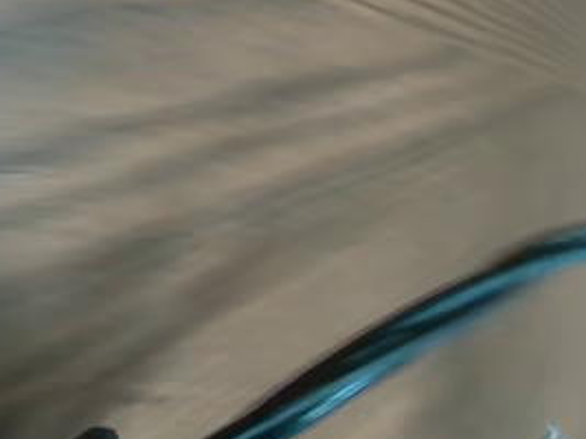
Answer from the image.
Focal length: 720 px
The point at [554, 352] sits 0.490 m from the camera.
The point at [84, 413] sits 0.119 m from the camera.
The point at [141, 319] sits 0.126 m from the camera.
